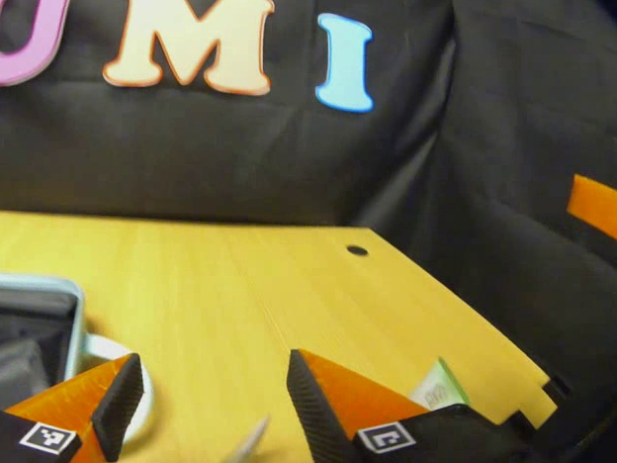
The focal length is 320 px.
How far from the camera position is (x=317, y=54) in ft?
1.985

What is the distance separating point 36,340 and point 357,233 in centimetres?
73.5

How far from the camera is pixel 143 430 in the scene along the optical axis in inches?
7.93

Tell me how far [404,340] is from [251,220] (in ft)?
1.496

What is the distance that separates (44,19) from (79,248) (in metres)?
0.524

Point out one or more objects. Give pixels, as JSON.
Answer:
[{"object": "small pale tube", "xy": [243, 449]}]

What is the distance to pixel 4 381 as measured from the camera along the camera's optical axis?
0.521 feet

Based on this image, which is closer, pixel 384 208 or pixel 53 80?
pixel 53 80

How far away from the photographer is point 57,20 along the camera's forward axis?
0.316 meters

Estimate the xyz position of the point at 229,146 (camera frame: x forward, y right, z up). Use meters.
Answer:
(0.613, -0.155, 0.198)

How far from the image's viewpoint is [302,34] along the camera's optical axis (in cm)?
56.7

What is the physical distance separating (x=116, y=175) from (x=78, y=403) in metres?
0.590

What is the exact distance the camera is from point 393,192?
85.1 cm

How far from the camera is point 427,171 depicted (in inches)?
33.61

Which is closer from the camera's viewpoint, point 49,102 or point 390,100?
point 49,102

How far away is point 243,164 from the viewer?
646 millimetres

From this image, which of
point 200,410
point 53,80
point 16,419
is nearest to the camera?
point 16,419

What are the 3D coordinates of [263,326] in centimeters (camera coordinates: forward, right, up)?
(39.6, -5.4, -14.2)
